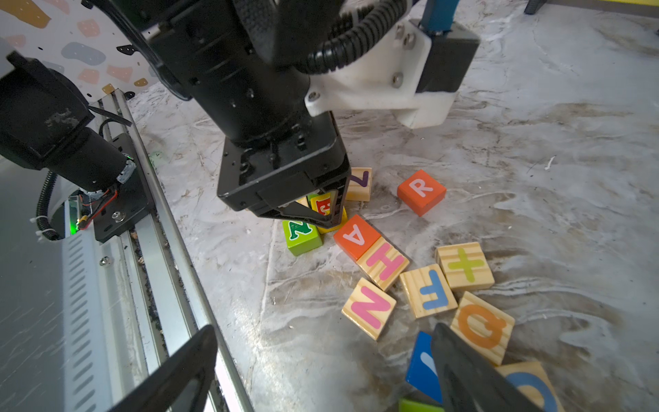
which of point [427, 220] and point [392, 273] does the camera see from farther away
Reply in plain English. Checking point [427, 220] against point [392, 273], the farther from the camera turns out to be point [427, 220].
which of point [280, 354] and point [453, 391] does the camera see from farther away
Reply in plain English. Checking point [280, 354] against point [453, 391], the farther from the camera turns out to be point [280, 354].
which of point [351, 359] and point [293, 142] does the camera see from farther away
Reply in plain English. Checking point [351, 359] against point [293, 142], the farther from the camera turns out to be point [351, 359].
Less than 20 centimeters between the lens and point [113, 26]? no
